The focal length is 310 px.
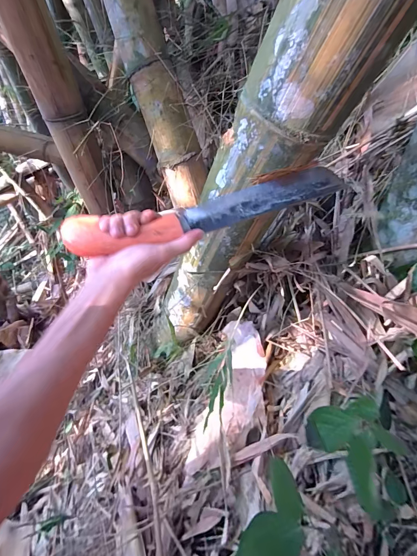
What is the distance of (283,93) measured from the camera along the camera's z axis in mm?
333

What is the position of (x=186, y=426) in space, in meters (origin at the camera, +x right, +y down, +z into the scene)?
(-0.065, 0.366, 0.881)

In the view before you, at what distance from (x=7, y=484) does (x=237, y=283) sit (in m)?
0.49

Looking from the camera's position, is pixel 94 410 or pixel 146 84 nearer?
pixel 146 84

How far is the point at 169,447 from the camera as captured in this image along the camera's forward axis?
34.00 inches

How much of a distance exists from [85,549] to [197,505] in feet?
1.14

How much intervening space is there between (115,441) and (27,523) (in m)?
0.62

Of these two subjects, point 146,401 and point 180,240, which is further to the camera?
point 146,401

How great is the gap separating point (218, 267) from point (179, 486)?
51.9 cm

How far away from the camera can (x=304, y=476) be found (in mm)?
645

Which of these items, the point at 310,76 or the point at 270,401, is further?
the point at 270,401

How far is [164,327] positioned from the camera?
3.109 feet

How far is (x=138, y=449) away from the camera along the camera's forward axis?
2.972ft

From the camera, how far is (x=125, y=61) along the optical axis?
33.70 inches

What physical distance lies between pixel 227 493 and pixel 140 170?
0.99 metres

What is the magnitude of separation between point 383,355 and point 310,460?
226mm

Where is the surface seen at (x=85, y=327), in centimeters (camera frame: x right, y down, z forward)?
(-13.7, 4.8, 34.2)

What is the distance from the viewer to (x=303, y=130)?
0.36 meters

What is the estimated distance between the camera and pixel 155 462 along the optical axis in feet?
2.81

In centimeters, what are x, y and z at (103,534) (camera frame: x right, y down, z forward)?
(-25.6, 58.3, 82.5)

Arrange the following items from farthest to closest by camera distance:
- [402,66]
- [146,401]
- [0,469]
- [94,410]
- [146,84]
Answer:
[94,410] → [146,401] → [146,84] → [402,66] → [0,469]

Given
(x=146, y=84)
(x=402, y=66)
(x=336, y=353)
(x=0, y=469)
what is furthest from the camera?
(x=146, y=84)

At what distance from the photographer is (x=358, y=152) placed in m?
0.63
